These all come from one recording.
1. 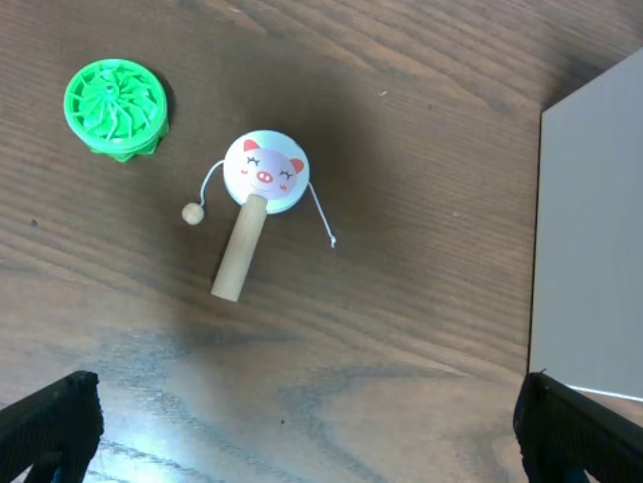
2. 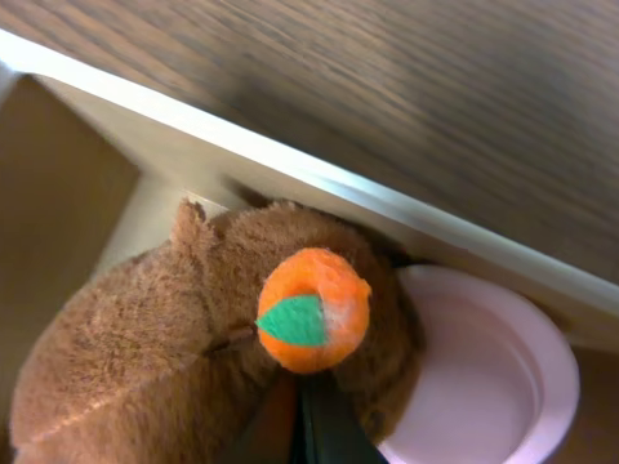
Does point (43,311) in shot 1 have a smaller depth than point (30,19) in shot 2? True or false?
false
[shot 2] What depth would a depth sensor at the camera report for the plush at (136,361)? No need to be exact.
approx. 9cm
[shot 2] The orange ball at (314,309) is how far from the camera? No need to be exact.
approx. 8cm
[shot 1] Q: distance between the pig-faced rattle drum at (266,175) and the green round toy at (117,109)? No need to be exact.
approx. 9cm
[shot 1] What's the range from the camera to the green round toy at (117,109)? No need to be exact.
approx. 22cm
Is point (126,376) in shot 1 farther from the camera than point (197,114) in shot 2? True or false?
true
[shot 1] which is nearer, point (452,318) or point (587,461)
point (587,461)
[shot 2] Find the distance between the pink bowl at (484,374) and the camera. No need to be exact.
approx. 11cm
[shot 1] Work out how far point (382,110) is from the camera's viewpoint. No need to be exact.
approx. 29cm
